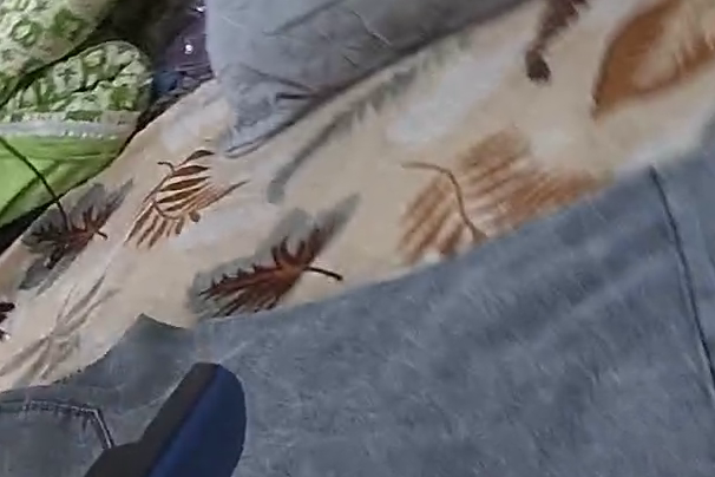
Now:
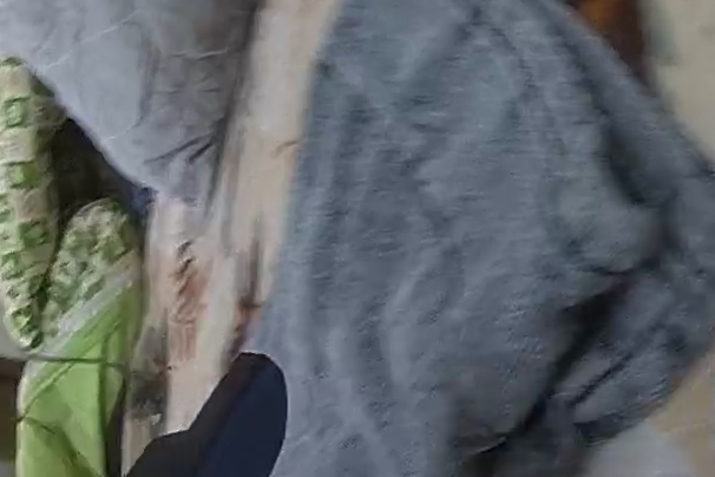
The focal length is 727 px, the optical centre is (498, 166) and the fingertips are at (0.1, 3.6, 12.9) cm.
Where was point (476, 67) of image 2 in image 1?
out of view
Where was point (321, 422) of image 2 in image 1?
[411, 414]
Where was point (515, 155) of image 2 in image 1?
out of view
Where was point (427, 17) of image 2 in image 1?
out of view
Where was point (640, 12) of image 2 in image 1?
out of view
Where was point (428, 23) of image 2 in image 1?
out of view
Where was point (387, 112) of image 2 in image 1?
[694, 246]
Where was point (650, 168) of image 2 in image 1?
out of view
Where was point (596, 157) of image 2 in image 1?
out of view
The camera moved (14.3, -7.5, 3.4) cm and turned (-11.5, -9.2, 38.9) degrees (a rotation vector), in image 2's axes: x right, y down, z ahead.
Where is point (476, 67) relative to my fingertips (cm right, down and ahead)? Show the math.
Match in image 1: out of view, so can't triangulate
Estimated depth ≈ 21.0 cm
Right of the camera = (x - centre x) × depth / focal length = (476 - 498) × 21.0 / 727 = -0.6 cm
Down from the camera = (y - centre y) × depth / focal length = (67 - 166) × 21.0 / 727 = -2.9 cm
From the fingertips = (right, down, depth) - fingertips = (-0.6, -2.9, 21.0) - (0.1, 3.6, 12.9) = (-0.7, -6.5, 8.1) cm
If I closed now, would that point be between the fingertips? no
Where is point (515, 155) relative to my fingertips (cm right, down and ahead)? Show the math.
Match in image 1: out of view, so can't triangulate
Estimated depth ≈ 19.2 cm
Right of the camera = (x - centre x) × depth / focal length = (515 - 498) × 19.2 / 727 = 0.4 cm
Down from the camera = (y - centre y) × depth / focal length = (155 - 166) × 19.2 / 727 = -0.3 cm
From the fingertips = (right, down, depth) - fingertips = (0.4, -0.3, 19.2) - (0.1, 3.6, 12.9) = (0.3, -3.9, 6.3) cm
If I closed now, would that point be between the fingertips? no
